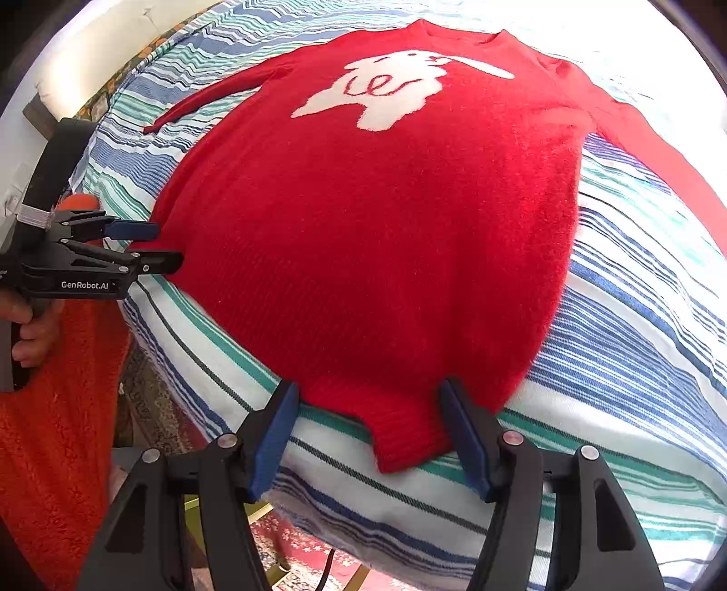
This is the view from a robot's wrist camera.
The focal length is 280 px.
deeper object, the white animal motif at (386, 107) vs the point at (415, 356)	white animal motif at (386, 107)
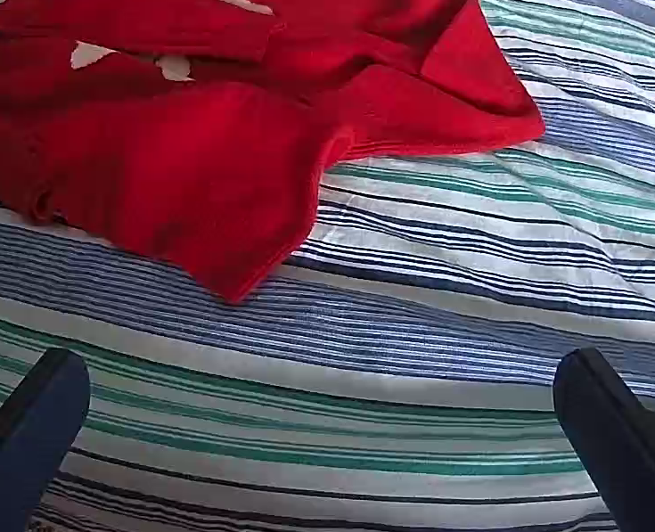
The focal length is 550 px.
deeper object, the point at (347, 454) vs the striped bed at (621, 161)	striped bed at (621, 161)
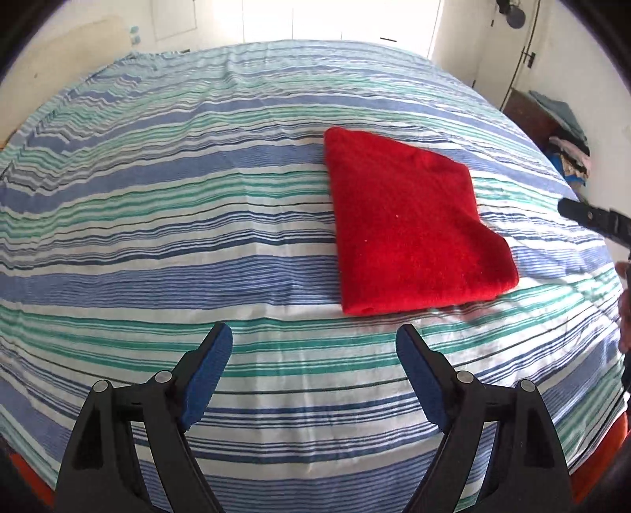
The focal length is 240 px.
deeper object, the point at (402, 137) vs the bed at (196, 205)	point at (402, 137)
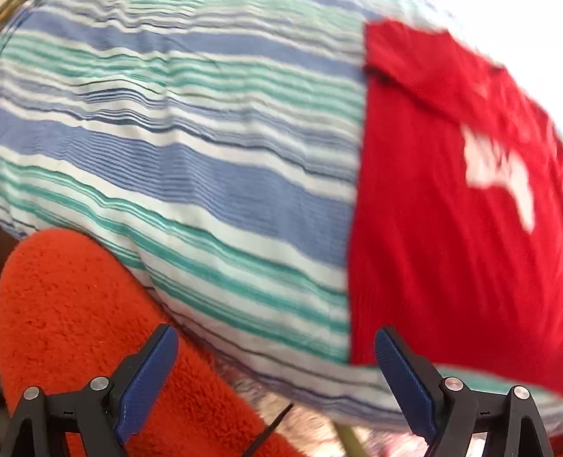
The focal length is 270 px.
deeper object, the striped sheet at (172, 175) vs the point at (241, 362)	striped sheet at (172, 175)
